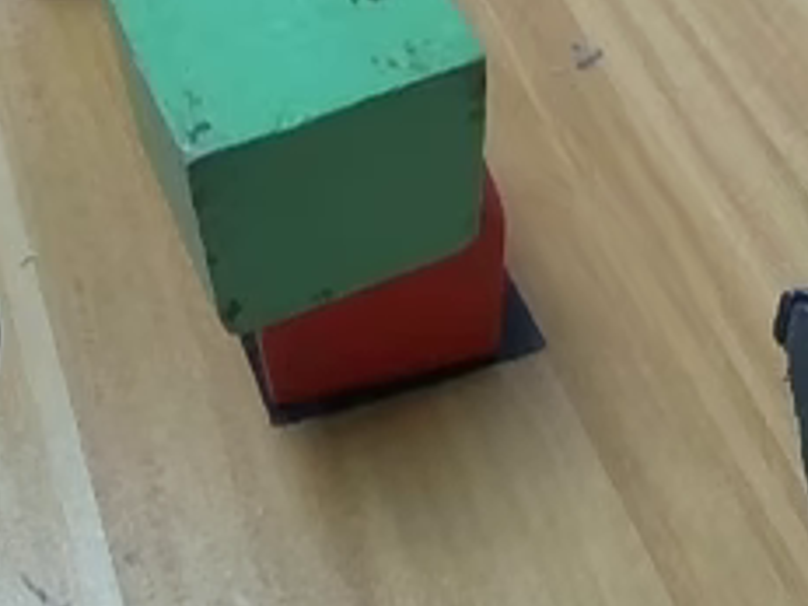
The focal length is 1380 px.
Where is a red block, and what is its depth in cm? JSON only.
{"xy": [421, 324], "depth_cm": 22.5}
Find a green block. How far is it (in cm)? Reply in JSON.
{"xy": [306, 71], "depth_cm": 17.5}
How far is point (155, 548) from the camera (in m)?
0.22
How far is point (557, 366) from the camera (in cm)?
23.6
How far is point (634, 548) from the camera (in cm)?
21.4
